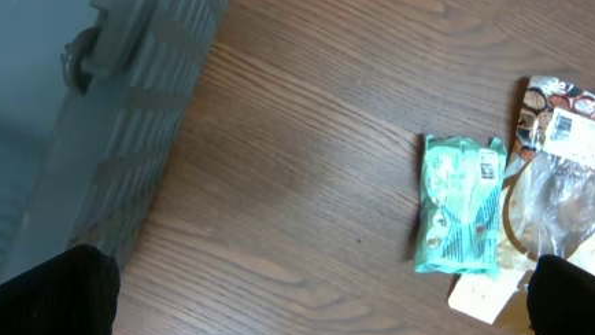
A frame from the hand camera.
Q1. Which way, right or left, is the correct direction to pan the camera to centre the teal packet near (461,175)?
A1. right

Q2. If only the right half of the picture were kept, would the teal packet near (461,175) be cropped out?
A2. no

